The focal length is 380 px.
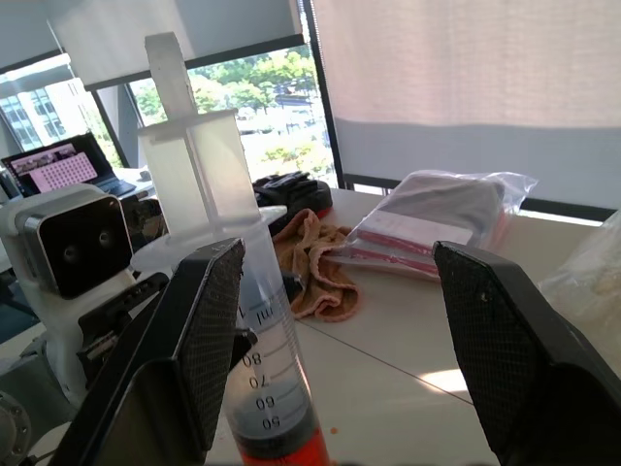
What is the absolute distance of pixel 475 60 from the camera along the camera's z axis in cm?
79.9

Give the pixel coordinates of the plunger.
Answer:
[183, 108]

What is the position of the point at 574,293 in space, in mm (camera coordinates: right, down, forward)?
(292, 67, 412)

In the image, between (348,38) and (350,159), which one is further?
(350,159)

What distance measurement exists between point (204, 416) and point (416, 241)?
495 millimetres

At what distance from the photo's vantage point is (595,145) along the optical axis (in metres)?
0.722

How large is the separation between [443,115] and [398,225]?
0.470m

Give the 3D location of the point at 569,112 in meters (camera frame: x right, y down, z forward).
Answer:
(0.504, -0.229, 0.727)

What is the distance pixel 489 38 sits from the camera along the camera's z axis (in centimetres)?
76.2

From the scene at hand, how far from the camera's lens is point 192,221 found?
15.0 cm

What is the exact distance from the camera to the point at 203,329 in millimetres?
67

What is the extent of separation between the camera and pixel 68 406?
0.212 m

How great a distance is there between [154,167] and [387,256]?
45.0 centimetres

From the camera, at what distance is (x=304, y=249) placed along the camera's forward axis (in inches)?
25.12

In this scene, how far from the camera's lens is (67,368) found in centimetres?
17.7

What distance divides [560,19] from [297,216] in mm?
584

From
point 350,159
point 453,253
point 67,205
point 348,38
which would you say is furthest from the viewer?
point 350,159

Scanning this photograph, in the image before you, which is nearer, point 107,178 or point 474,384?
point 474,384
